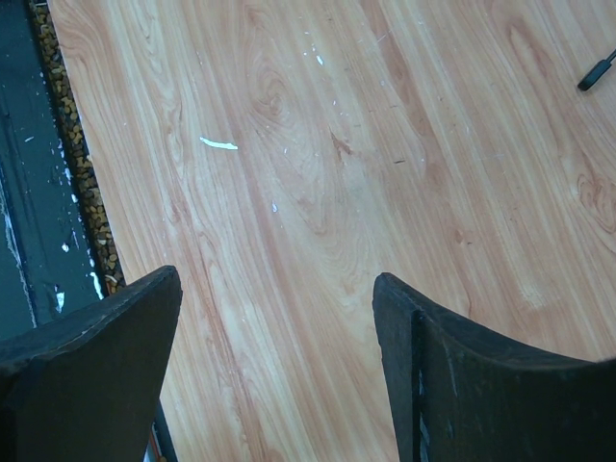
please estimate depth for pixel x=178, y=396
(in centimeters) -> 32.3 cm
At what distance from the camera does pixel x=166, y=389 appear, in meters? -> 0.324 m
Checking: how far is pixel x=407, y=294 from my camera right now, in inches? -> 4.5 in
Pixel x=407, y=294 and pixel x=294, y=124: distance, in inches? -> 9.6 in
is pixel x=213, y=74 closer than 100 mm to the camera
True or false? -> false
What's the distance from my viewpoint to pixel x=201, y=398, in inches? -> 12.6 in
